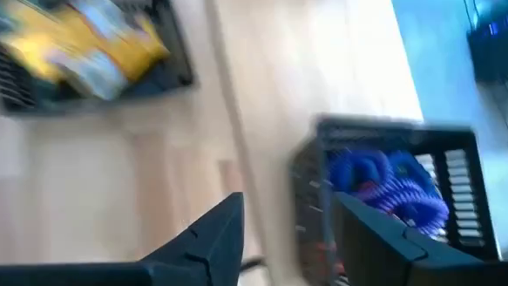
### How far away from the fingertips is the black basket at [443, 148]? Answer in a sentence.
From the end effector fingertips to the black basket at [443, 148] it is 177 millimeters.

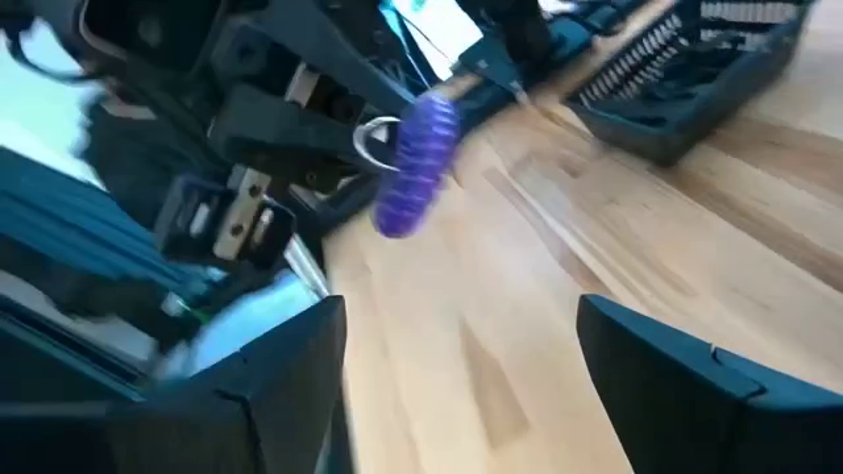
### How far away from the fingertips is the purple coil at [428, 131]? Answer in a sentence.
From the end effector fingertips to the purple coil at [428, 131] it is 50 millimeters.

